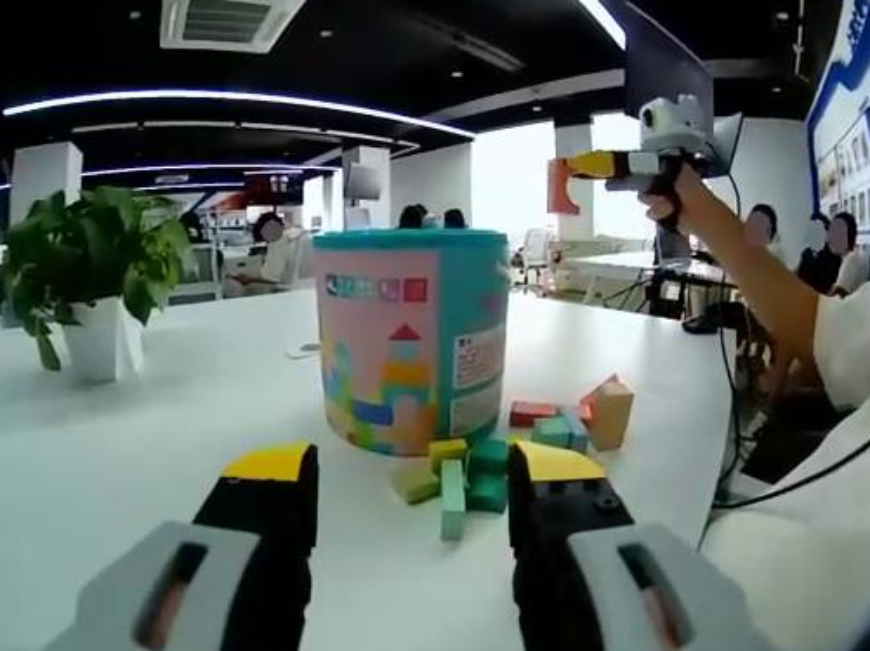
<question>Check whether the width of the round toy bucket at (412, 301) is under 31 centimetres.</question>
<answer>yes</answer>
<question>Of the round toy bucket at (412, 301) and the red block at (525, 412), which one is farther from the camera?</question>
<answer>red block</answer>
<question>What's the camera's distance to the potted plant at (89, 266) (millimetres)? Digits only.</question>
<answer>340</answer>
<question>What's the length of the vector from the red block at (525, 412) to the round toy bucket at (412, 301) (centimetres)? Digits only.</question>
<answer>19.0</answer>
